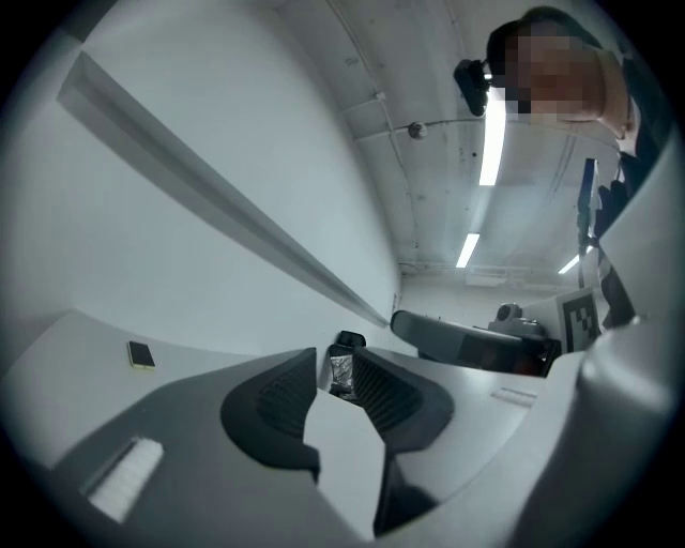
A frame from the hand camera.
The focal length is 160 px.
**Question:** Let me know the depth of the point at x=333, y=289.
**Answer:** approximately 151 cm

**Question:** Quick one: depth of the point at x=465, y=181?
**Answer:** approximately 157 cm

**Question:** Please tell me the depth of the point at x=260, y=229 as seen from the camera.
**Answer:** approximately 84 cm

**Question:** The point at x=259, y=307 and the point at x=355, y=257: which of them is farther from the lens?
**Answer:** the point at x=355, y=257

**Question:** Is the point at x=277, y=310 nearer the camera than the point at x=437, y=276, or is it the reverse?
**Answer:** the point at x=277, y=310

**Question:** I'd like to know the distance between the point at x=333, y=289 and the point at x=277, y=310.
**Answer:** approximately 65 cm

